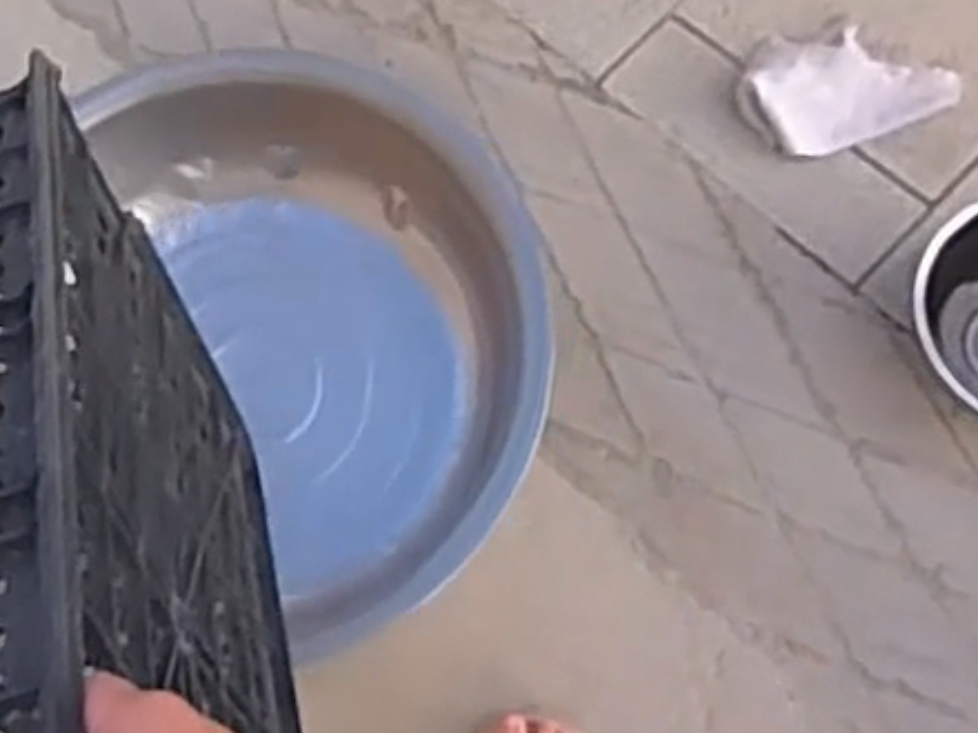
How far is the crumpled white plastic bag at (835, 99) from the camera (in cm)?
132.3
